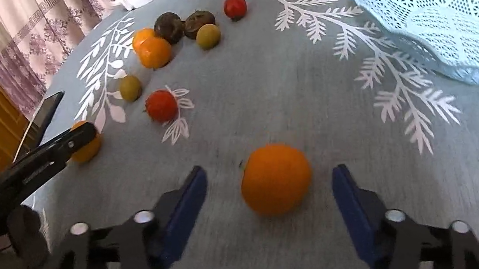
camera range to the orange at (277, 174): 11.2 centimetres
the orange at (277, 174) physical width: 3.4 centimetres
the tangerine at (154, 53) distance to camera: 23.5 centimetres
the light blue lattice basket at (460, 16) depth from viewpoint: 18.1 centimetres
